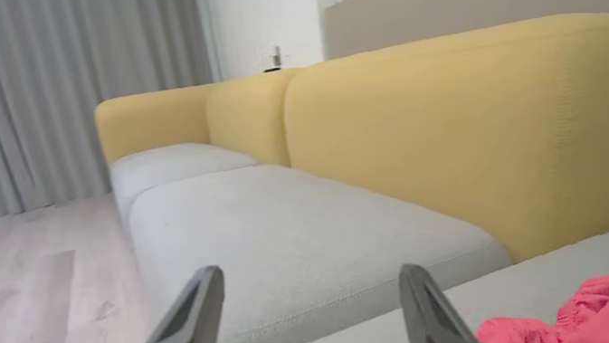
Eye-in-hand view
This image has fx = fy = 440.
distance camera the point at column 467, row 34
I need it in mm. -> about 948 mm
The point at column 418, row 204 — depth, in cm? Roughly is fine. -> about 103 cm
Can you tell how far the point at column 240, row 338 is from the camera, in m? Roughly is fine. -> about 0.56 m
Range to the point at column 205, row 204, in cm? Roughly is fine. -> about 113 cm
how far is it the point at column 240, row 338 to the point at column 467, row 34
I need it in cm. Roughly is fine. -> about 75 cm
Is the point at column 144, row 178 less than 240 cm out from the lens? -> yes
